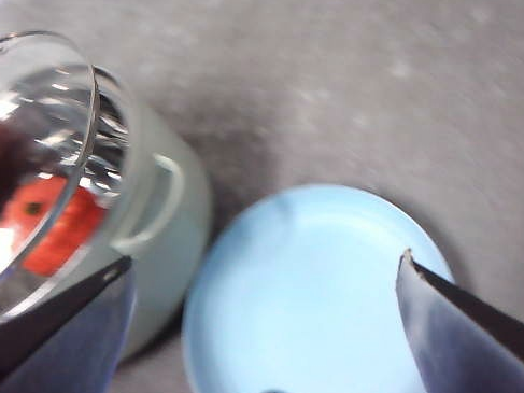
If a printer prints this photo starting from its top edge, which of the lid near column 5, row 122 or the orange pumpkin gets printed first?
The lid
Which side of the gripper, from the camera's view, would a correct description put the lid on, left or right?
Left
